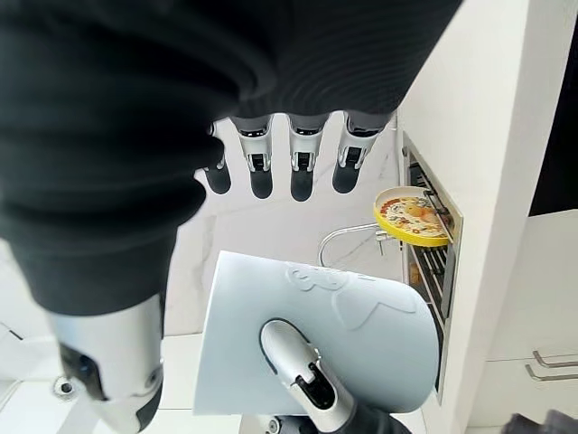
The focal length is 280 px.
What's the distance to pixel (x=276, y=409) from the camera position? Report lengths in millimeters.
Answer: 120
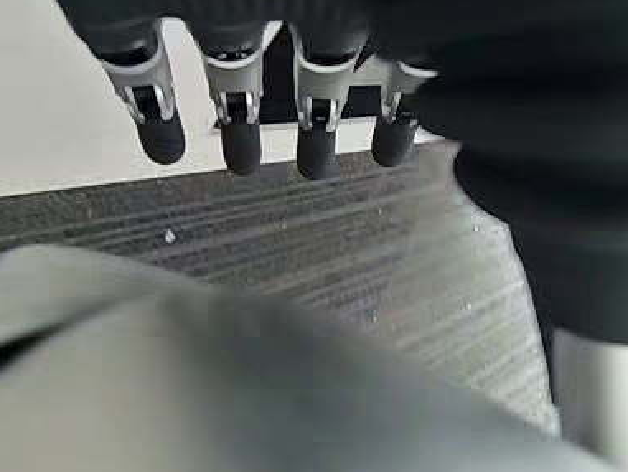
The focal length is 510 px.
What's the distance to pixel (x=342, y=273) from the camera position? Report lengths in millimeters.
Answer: 794
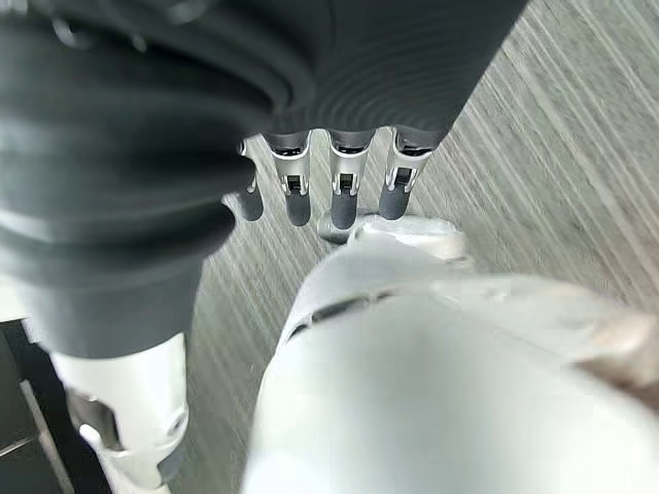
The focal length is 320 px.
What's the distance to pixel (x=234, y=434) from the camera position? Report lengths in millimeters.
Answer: 860
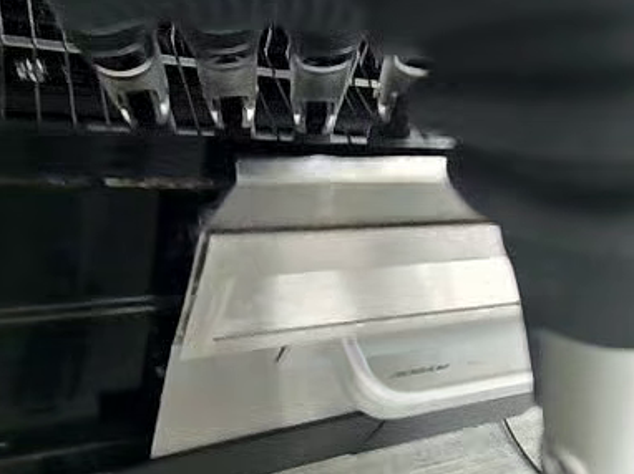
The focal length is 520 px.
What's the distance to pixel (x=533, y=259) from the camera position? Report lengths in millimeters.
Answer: 72
